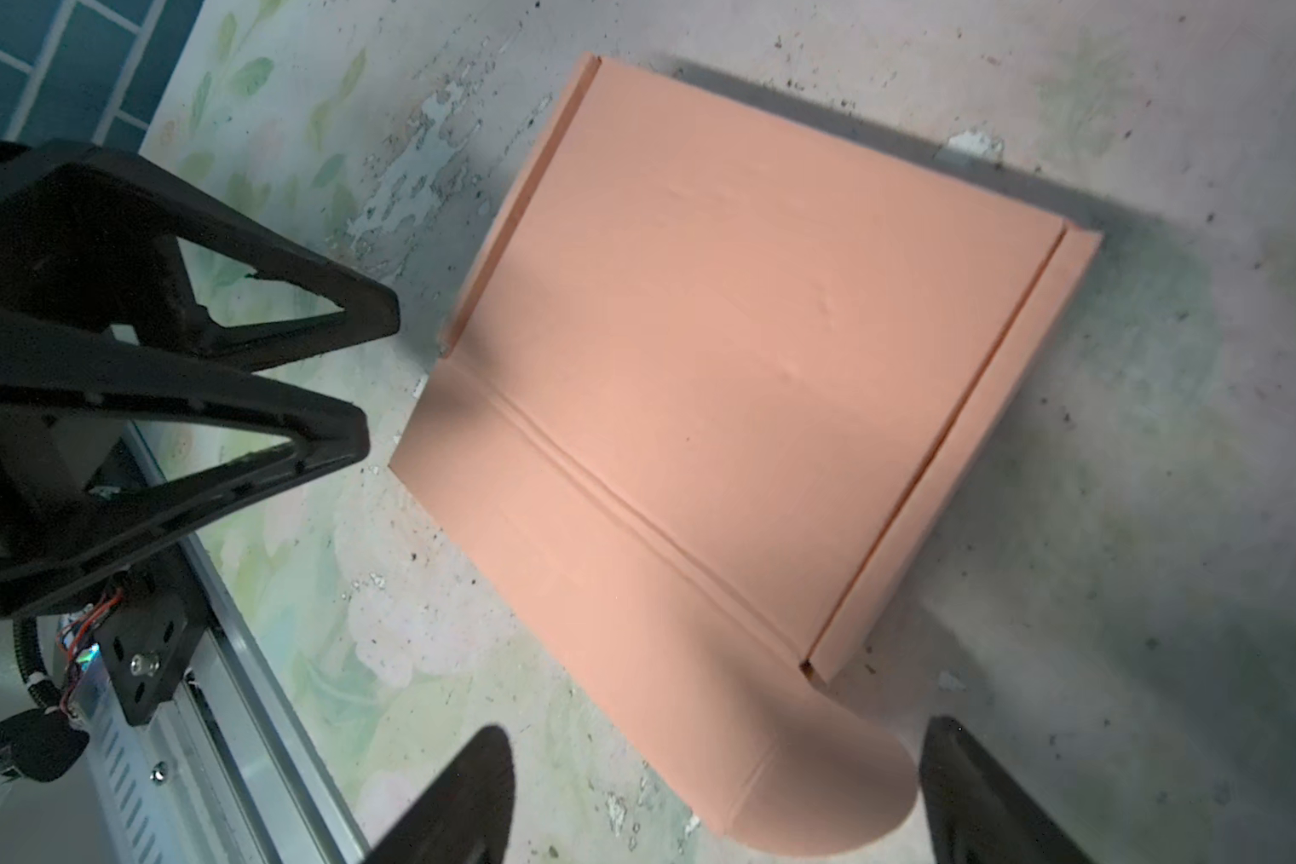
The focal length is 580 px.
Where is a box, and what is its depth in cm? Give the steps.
Location: (745, 383)
Endpoints: (619, 728), (827, 134)
Size in the image = √((827 - 619)² + (728 - 134)²) = 629 px
Physical size ≈ 14.3 cm
Depth = focal length · physical size / size in the image = 580 · 14.3 / 629 = 13.2 cm
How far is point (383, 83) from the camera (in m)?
0.307
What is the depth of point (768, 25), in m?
0.204
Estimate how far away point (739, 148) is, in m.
0.150
